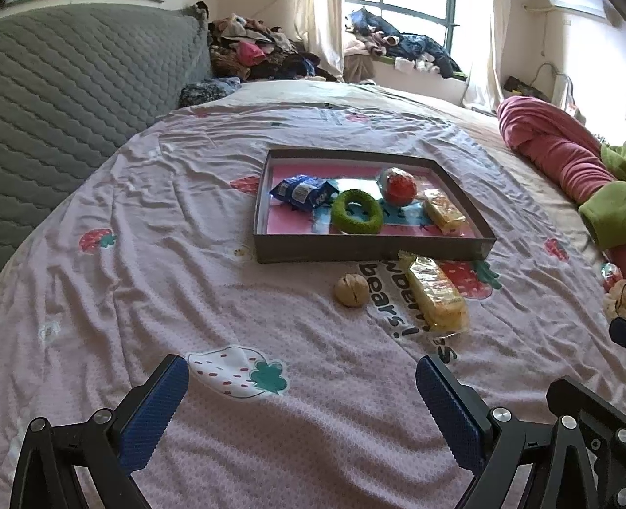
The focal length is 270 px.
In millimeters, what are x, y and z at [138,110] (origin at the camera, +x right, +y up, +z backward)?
(-576, 501, -692)

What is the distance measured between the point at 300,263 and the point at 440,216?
0.644ft

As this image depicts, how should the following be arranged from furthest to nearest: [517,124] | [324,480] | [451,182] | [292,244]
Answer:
1. [517,124]
2. [451,182]
3. [292,244]
4. [324,480]

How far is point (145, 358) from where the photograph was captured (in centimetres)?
18.7

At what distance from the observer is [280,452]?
0.477 feet

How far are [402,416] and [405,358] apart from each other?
5.2 cm

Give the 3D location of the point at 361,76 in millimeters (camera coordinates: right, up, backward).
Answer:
(477, 1739, -2225)

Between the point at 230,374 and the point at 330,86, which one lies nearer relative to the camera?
the point at 230,374

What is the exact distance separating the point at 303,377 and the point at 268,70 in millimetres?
1849

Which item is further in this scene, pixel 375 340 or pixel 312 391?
pixel 375 340

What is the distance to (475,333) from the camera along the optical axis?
22.2cm

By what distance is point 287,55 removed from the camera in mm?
1507

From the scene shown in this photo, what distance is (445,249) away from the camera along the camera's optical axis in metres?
0.30

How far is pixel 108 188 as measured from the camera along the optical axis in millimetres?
394

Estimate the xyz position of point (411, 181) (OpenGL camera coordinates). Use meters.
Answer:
(0.130, 0.098, -0.341)

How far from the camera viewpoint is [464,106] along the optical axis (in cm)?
230.6

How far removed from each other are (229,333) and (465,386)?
0.19 m

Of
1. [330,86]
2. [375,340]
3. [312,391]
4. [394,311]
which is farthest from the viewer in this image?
[330,86]

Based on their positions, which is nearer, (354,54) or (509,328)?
(509,328)

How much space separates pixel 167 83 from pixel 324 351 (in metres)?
1.17

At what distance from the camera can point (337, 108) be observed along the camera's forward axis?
779 millimetres

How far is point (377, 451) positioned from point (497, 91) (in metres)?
3.12

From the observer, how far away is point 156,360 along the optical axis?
187mm
